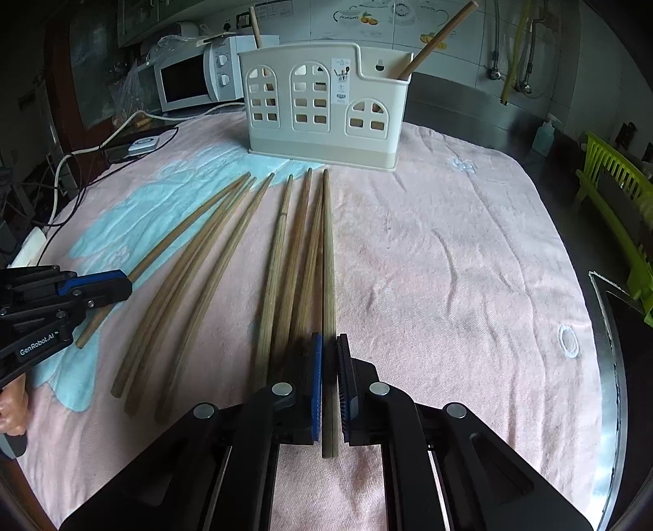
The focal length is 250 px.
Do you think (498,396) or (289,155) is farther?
(289,155)

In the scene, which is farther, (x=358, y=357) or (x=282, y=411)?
(x=358, y=357)

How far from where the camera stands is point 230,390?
4.54 inches

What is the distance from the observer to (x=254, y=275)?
164mm

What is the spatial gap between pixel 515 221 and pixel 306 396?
274 millimetres

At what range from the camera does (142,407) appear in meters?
0.103

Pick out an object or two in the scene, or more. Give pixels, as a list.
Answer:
- soap bottle [545, 135]

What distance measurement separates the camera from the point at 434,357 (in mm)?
127

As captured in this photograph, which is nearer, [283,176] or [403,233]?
[403,233]

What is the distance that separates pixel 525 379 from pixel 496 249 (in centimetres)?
11.6

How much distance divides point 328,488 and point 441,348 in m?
0.097

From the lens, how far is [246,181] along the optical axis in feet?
0.798

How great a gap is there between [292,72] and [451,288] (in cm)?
25.6

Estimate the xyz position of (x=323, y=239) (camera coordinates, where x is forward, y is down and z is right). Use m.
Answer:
(0.182, -0.028, -0.001)

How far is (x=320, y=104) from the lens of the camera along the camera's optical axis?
21.9 centimetres

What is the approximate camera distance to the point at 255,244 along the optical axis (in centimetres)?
18.2

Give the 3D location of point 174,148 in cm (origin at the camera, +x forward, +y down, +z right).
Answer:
(34.4, -23.1, -26.8)

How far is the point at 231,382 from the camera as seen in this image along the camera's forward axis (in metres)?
0.118
